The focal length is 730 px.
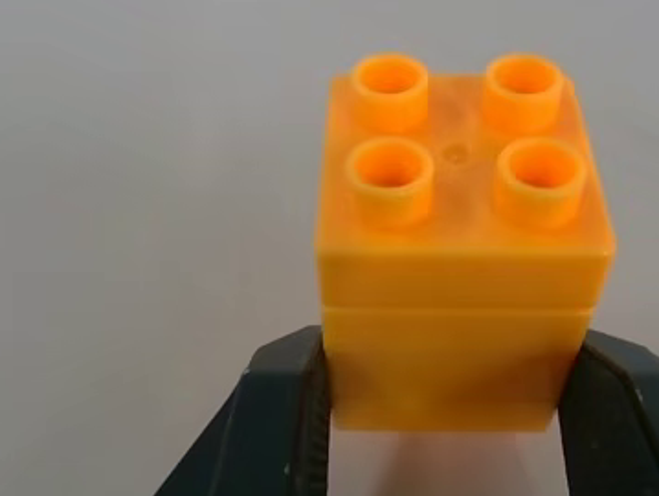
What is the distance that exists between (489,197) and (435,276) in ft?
0.037

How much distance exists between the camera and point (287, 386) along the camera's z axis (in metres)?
0.076

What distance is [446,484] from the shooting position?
0.331 ft

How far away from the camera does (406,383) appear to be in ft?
0.295

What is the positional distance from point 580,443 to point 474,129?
0.132ft

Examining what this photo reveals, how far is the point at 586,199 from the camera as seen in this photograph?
0.079 metres

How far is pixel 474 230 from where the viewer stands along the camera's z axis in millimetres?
77

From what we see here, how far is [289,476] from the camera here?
0.211 feet

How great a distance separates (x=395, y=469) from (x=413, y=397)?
0.017 m

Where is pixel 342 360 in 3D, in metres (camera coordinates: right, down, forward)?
(0.002, 0.014, 0.088)

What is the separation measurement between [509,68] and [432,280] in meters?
0.031

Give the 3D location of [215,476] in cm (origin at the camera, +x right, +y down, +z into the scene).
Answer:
(-1.0, 2.1, 6.6)

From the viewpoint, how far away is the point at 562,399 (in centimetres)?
8.9

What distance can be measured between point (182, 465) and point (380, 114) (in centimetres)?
4.6

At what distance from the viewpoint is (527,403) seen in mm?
91

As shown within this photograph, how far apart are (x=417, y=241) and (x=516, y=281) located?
0.012 m

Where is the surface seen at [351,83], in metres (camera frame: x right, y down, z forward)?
(0.003, -0.021, 0.093)

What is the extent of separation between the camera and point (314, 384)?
0.081 metres
